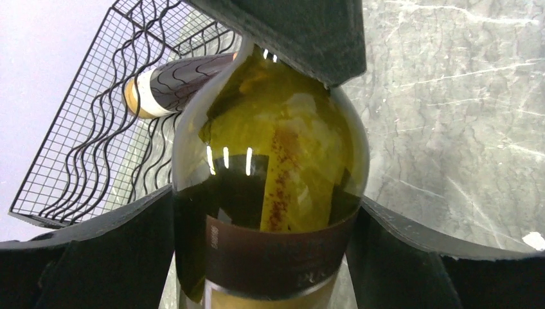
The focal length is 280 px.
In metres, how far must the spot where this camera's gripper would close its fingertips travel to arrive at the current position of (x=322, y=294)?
0.063

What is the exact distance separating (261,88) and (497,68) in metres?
0.205

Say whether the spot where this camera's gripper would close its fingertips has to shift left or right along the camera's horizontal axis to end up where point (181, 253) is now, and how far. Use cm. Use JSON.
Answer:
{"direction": "left", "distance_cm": 2.7}

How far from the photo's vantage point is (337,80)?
81mm

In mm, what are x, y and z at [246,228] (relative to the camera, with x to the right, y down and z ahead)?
(-7, 21, 81)

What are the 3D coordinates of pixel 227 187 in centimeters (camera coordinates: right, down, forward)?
(-1.3, 0.9, 7.9)

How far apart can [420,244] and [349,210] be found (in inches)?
0.99

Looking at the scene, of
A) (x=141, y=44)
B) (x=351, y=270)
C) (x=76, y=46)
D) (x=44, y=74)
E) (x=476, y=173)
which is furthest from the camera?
(x=141, y=44)

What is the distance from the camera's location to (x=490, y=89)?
19.4cm

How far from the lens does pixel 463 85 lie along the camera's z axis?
206mm

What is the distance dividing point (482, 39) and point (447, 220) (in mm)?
142

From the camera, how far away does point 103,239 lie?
7.8 centimetres

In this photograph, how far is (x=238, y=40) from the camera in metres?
0.453

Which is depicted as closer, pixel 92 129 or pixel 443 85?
pixel 443 85

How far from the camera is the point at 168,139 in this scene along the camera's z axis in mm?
479

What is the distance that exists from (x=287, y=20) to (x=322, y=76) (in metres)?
0.018

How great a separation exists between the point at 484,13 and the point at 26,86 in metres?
0.644

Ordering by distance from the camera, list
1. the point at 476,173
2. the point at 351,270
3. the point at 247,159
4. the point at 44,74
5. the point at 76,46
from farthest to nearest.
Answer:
the point at 76,46
the point at 44,74
the point at 476,173
the point at 351,270
the point at 247,159

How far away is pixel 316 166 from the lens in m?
0.080

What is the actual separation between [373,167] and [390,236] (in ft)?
0.500

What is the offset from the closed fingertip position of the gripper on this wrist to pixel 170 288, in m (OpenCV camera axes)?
(-0.116, 0.142, 0.183)

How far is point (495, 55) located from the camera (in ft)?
0.655

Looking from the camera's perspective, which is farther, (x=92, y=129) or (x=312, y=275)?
(x=92, y=129)

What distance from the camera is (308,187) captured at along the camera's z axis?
8.0 centimetres

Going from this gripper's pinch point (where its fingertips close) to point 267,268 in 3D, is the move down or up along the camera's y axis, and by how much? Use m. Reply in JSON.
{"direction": "down", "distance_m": 0.017}

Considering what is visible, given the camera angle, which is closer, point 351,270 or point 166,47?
point 351,270

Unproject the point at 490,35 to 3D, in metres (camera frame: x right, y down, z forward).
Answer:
(0.165, -0.092, 0.208)
